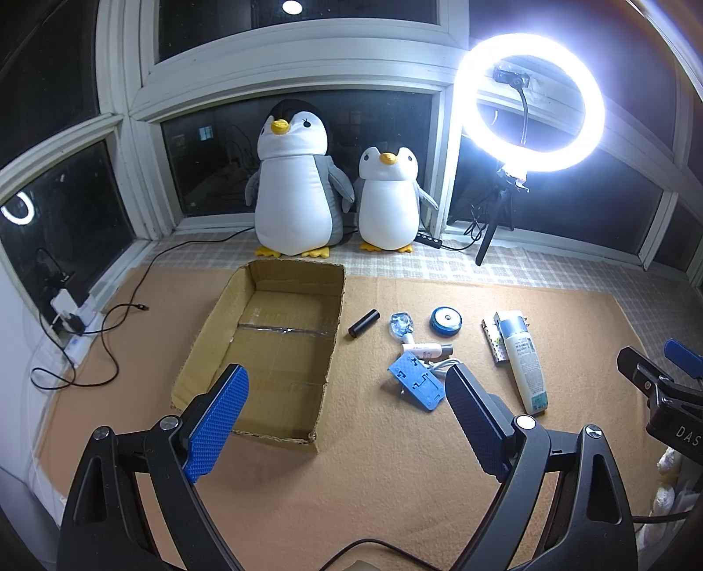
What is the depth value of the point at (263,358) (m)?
About 0.347 m from the camera.
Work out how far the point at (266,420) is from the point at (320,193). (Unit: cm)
About 37.5 cm apart.
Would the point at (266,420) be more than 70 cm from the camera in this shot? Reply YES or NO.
NO
